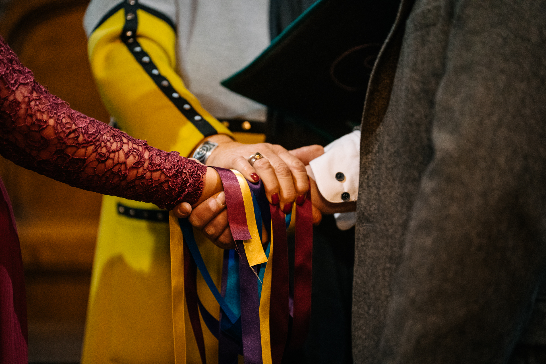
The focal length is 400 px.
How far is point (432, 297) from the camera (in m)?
0.39
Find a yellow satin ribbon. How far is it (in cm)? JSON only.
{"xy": [251, 222], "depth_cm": 54.1}
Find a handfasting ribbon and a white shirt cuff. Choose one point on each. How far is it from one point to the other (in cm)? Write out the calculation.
Handfasting ribbon: at (302, 273), depth ≈ 57.2 cm
White shirt cuff: at (339, 169), depth ≈ 60.1 cm
Difference in the image plane ≈ 16.2 cm
Depth difference = 60.1 - 57.2 = 2.9 cm
Total distance = √(difference in the image plane² + depth difference²) = √(16.2² + 2.9²) = 16.5 cm
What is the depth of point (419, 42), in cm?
41.8
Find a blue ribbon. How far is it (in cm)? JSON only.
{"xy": [203, 268], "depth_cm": 56.7}
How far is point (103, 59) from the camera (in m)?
0.70
